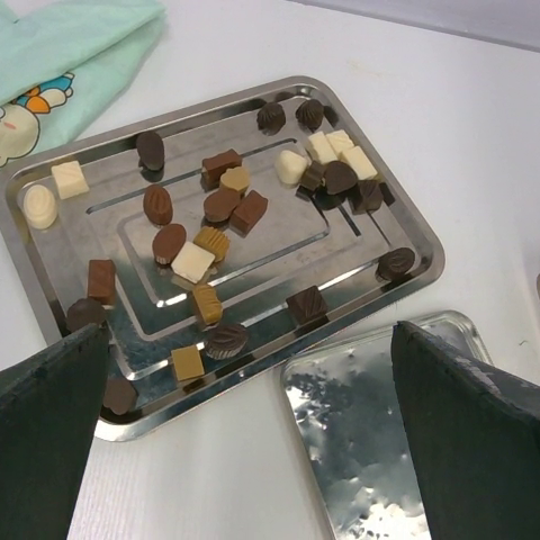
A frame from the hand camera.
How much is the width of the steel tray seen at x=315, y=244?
Around 0.346 meters.
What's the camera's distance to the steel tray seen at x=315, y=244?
Around 0.443 meters.
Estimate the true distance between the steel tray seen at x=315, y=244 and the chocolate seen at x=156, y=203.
Around 0.146 meters.
